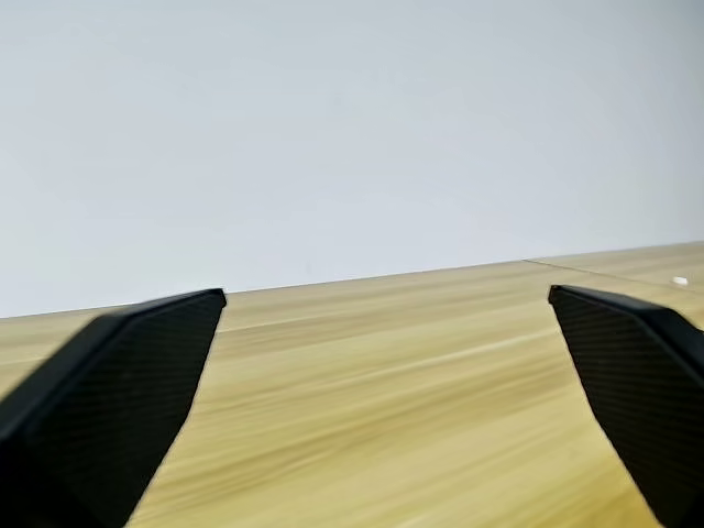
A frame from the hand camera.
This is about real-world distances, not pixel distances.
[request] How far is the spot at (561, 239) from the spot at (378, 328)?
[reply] ~0.718 metres
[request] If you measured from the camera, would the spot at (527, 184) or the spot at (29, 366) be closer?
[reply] the spot at (29, 366)
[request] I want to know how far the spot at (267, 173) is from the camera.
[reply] ~0.638 metres
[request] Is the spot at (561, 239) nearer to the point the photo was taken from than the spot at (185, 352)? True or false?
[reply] false
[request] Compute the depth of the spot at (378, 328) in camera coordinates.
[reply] ~0.506 metres
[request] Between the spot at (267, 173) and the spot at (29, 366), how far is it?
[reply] ~0.453 metres
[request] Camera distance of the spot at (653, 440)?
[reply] ~0.060 metres
